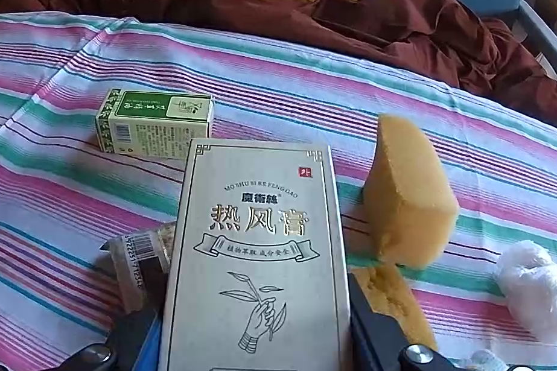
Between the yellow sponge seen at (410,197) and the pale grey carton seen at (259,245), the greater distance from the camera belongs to the yellow sponge.
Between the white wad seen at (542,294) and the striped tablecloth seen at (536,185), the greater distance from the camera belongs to the striped tablecloth.
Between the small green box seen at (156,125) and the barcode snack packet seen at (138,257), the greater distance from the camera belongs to the small green box.
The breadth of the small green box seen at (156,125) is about 4.2 centimetres.
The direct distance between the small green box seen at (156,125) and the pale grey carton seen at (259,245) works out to 13.2 centimetres.
